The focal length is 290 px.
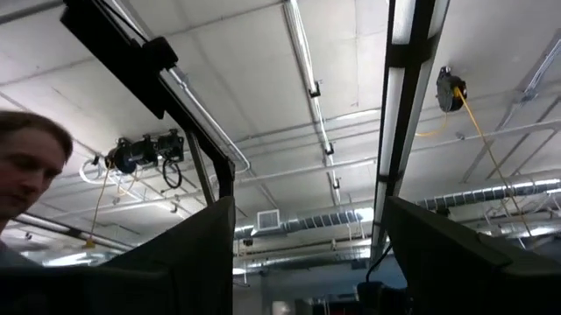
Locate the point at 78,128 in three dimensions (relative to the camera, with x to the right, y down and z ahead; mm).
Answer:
(-1931, -292, 2680)

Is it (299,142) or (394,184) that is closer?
(394,184)

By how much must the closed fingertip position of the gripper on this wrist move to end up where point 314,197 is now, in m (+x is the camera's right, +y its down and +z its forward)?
(0.462, 0.533, 3.959)

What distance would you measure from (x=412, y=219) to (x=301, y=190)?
150.79 inches

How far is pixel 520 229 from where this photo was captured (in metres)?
4.131

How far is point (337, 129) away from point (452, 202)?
7.334ft

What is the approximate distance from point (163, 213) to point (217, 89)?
2517 millimetres

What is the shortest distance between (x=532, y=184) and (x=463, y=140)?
1.432 m

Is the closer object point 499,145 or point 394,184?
point 394,184

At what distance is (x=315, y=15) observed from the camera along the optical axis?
181.9 cm

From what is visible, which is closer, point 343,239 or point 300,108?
point 300,108

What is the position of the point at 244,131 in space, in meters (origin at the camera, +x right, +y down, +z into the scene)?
(-0.369, -0.270, 2.832)

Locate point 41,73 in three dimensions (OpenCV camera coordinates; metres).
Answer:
(-1.830, -0.649, 2.147)

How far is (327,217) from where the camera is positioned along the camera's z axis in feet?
13.359

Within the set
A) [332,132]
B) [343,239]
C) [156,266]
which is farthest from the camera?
[343,239]

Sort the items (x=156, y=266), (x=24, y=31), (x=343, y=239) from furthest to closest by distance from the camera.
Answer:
1. (x=343, y=239)
2. (x=24, y=31)
3. (x=156, y=266)

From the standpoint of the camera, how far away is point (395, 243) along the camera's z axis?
0.316 ft

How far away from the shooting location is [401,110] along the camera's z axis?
1.441 meters

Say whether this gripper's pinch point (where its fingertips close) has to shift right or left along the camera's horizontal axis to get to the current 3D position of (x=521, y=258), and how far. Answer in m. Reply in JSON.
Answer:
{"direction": "right", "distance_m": 0.041}

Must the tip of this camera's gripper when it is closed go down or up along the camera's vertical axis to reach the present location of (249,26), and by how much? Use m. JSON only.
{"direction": "up", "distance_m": 0.899}

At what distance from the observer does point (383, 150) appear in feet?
5.968

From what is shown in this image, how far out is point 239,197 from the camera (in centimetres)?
401.0

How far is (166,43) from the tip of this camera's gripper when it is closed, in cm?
54.2

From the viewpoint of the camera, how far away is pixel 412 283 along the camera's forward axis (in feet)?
0.287

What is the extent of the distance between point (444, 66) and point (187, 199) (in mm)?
3241

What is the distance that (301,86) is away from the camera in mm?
2344

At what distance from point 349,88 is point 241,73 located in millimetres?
894
